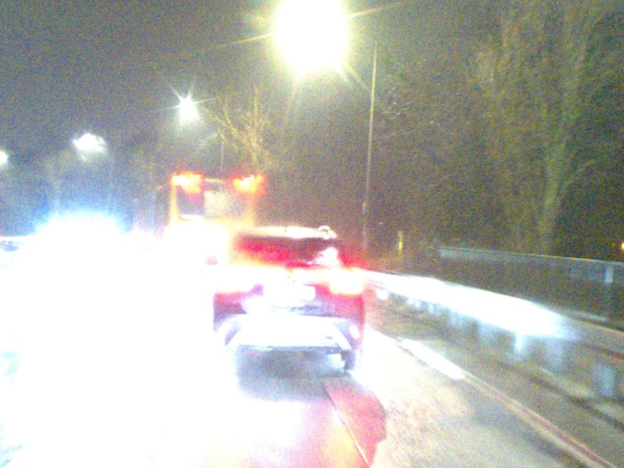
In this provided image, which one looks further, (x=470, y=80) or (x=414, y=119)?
(x=414, y=119)

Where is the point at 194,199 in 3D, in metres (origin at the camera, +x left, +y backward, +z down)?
(3.35, -26.92, -0.92)

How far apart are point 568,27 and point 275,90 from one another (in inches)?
840

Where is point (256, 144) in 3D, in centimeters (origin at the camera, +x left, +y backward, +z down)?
(226, -3895, -350)

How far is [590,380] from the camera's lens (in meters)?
9.20

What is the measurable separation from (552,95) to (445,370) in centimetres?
1128

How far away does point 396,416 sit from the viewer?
7.86 meters

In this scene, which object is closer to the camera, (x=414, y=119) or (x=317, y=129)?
(x=414, y=119)

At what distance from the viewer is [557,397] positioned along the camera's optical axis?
8.33 meters

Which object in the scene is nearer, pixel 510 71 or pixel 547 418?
pixel 547 418

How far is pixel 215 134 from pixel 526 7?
21.8 metres

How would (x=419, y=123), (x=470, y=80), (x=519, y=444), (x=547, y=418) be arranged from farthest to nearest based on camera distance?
(x=419, y=123), (x=470, y=80), (x=547, y=418), (x=519, y=444)

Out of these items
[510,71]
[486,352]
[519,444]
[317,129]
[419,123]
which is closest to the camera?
[519,444]

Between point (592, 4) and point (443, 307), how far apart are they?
336 inches

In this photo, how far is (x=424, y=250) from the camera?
31.5m

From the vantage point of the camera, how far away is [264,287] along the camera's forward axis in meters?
9.59

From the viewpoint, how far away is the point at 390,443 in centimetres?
686

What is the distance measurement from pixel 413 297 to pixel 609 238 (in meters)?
14.7

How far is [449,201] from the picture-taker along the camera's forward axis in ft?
90.4

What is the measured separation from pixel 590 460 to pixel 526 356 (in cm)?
453

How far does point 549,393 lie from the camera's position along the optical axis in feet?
27.9

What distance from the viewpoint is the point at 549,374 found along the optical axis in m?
9.62

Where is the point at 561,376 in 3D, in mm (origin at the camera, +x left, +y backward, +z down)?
(-2454, -9316, 1333)
